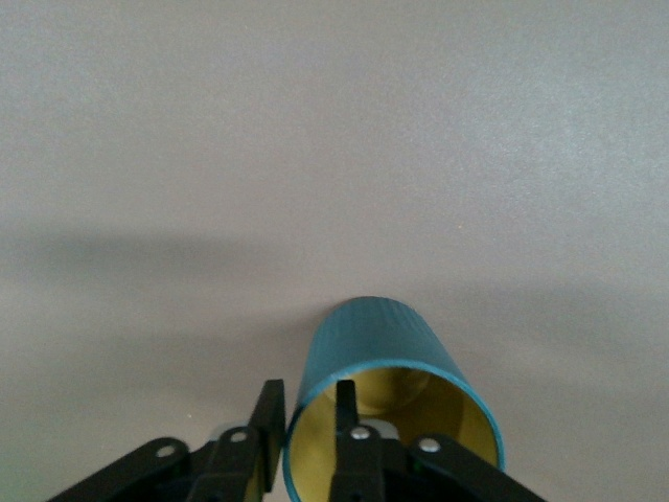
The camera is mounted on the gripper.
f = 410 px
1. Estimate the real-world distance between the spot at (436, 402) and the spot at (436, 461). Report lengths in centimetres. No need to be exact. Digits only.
11
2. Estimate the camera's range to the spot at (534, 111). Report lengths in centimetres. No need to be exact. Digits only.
22
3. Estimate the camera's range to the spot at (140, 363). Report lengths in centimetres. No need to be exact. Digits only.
25
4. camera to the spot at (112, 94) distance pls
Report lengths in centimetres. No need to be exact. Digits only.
22
